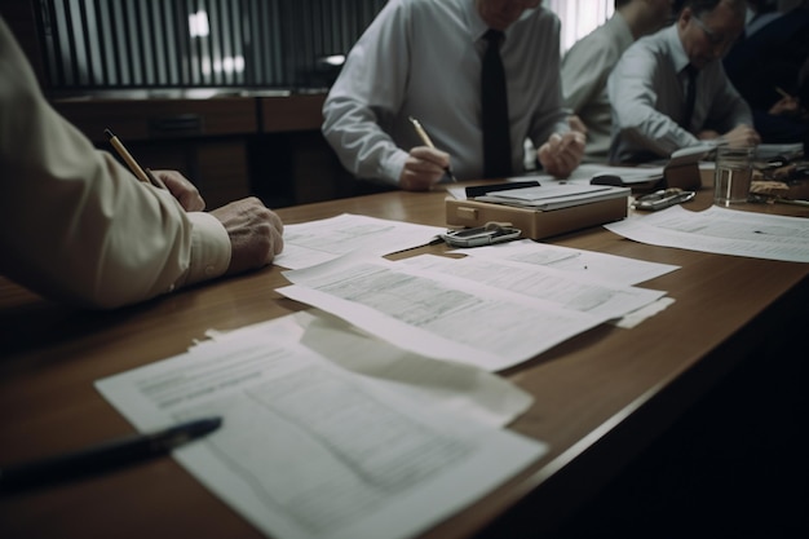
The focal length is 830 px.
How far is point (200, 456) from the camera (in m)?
0.56
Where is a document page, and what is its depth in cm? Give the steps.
Location: (438, 312)
Edges: (286, 275), (601, 322)
Span in pixels = sqrt((601 - 286)^2 + (322 - 275)^2) = 318 px
Physical span ≈ 27.8 cm
Distance = focal length * physical span / span in pixels = 830 * 27.8 / 318 = 72.6 cm
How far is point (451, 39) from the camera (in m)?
1.70
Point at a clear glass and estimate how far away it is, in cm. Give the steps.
Location: (733, 175)
Edges: (726, 206), (738, 147)
Span in pixels = sqrt((738 - 726)^2 + (206 - 147)^2) = 60 px
Physical span ≈ 8.7 cm
Distance = focal length * physical span / span in pixels = 830 * 8.7 / 60 = 120.3 cm
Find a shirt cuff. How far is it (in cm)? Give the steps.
Location: (207, 248)
Edges: (207, 279), (208, 213)
Span in pixels = sqrt((208 - 207)^2 + (279 - 213)^2) = 66 px
Physical span ≈ 6.6 cm
Distance = focal length * physical span / span in pixels = 830 * 6.6 / 66 = 83.0 cm
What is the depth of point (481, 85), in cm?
171.1
